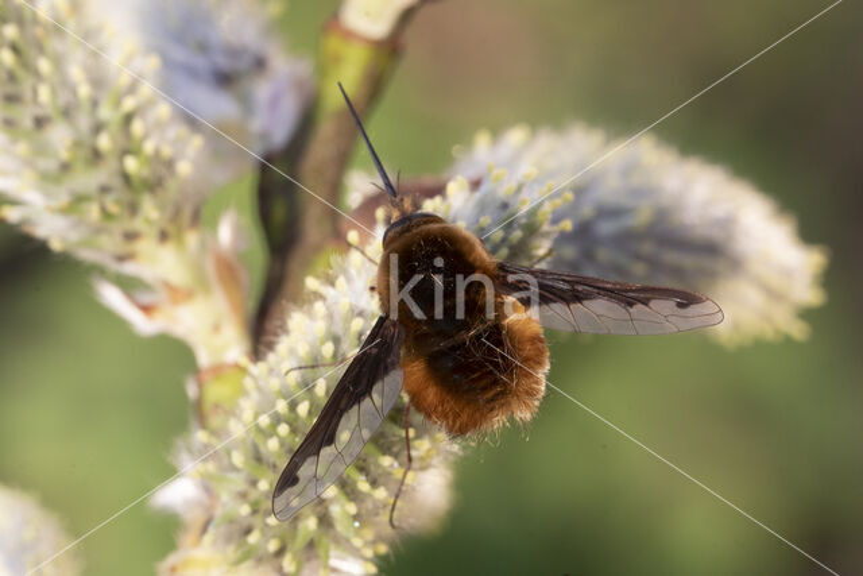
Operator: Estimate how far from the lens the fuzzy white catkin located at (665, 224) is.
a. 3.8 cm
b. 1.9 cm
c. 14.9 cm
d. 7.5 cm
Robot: d. 7.5 cm
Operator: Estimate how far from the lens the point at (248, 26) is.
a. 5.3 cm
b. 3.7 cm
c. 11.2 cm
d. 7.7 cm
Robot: d. 7.7 cm
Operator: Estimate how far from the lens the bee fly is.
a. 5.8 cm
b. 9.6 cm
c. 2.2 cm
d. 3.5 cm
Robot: a. 5.8 cm
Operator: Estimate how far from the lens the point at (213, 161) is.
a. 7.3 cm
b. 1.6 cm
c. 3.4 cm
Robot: a. 7.3 cm
